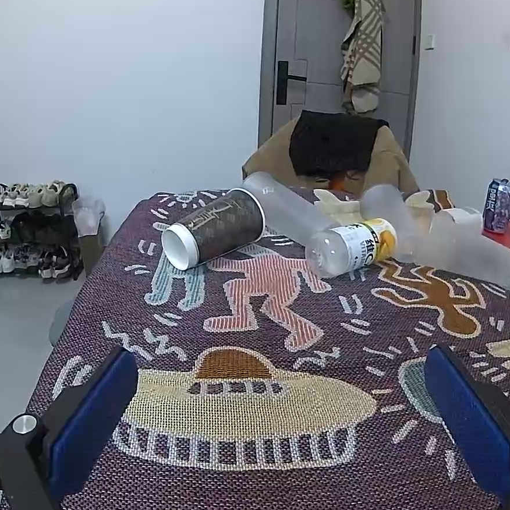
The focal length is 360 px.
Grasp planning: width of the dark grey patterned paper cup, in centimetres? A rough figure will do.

7 centimetres.

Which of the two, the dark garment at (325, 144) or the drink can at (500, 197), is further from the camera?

The dark garment.

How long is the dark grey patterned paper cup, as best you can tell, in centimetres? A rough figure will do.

15 centimetres.

